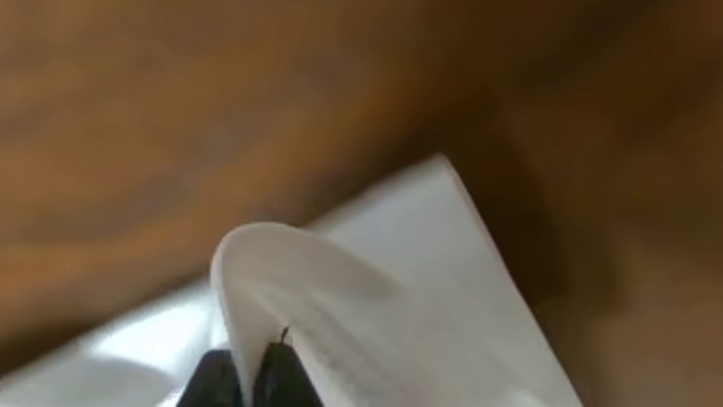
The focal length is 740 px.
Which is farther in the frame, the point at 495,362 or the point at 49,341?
the point at 49,341

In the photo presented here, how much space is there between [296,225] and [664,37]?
8.7 cm

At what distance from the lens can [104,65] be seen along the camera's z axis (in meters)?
0.184

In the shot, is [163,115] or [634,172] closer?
[634,172]

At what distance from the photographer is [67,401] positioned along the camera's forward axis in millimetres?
187

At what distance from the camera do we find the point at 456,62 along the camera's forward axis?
16.5cm

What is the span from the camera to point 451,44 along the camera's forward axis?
16.5 centimetres

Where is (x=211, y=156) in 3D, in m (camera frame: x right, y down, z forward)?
(-0.037, -0.011, 0.178)

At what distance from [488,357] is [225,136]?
0.077 metres

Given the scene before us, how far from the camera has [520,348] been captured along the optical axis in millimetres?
162

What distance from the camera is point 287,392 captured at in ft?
0.266

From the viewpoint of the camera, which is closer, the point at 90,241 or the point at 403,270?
the point at 403,270

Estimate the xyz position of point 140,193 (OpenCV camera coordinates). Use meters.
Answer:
(-0.056, -0.002, 0.183)

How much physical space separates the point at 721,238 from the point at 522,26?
0.057 m

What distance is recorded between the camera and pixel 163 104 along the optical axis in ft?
0.592

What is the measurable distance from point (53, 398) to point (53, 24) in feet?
0.324

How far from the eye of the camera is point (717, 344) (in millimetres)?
158
